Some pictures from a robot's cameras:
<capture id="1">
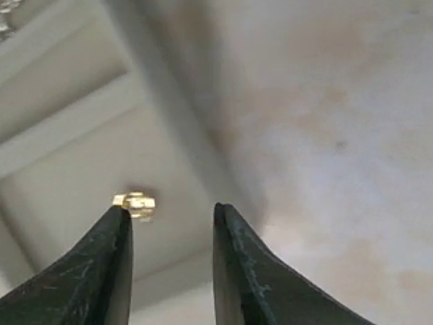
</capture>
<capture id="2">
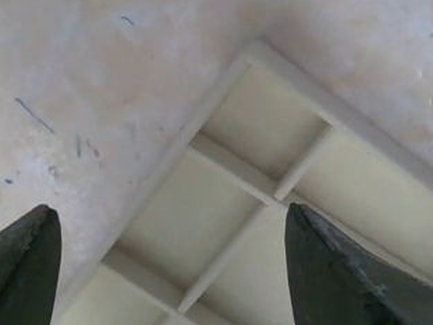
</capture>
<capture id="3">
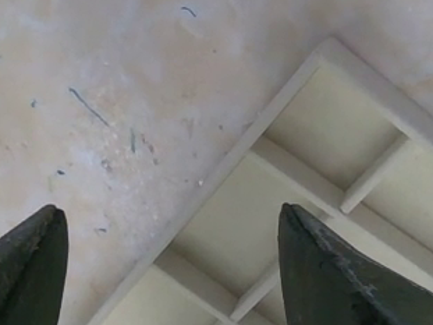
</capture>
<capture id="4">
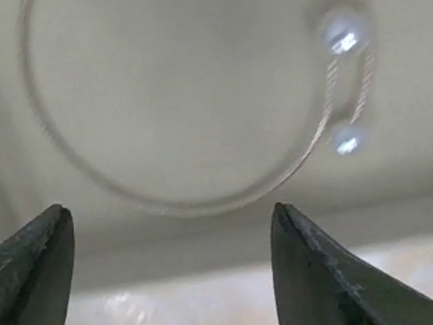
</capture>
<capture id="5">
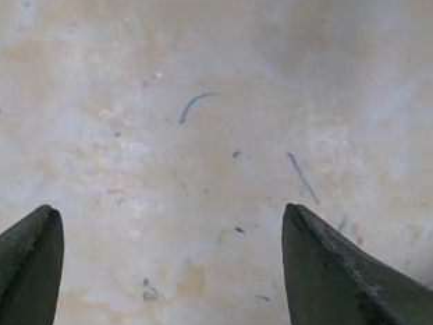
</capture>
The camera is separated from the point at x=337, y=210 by 25 centimeters.
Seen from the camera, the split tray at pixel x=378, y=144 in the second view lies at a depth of 24 centimeters.
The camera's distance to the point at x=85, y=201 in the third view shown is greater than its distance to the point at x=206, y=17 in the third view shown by 5 centimeters.
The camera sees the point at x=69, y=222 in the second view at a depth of 30 centimeters.
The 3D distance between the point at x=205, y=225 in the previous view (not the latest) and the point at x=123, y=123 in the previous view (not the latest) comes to 5 centimeters.
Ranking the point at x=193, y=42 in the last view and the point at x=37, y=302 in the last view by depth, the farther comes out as the point at x=193, y=42 in the last view.
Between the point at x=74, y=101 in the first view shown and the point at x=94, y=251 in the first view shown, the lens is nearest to the point at x=94, y=251 in the first view shown.
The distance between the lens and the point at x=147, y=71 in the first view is 17 centimeters.
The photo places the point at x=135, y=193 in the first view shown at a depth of 21 centimeters.
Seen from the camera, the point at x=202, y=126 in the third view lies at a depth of 26 centimeters.
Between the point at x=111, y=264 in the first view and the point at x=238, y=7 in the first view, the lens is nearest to the point at x=111, y=264 in the first view.
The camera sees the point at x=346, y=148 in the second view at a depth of 26 centimeters.
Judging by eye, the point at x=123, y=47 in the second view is 26 centimeters from the camera.
